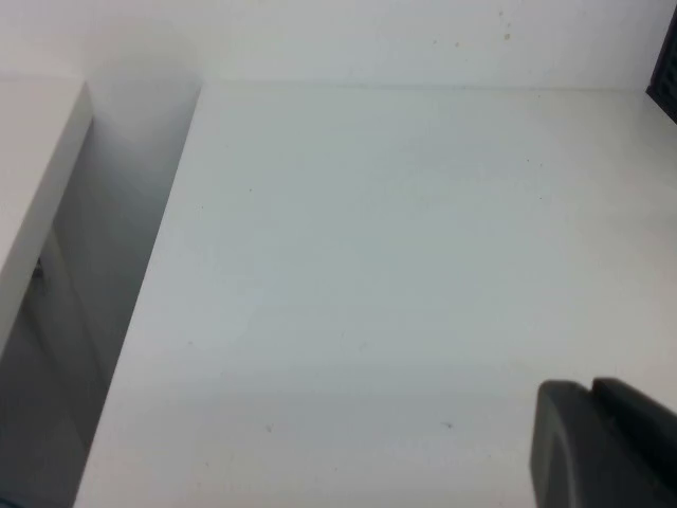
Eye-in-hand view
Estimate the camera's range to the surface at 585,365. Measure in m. The depth is 0.329m.
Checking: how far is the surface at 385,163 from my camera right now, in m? It's roughly 0.474m from the lens.
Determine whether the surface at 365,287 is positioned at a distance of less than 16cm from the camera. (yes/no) no
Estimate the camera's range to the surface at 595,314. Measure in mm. About 357mm from the camera.
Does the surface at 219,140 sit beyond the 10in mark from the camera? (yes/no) yes
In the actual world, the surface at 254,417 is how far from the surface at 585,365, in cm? About 16.9cm apart.
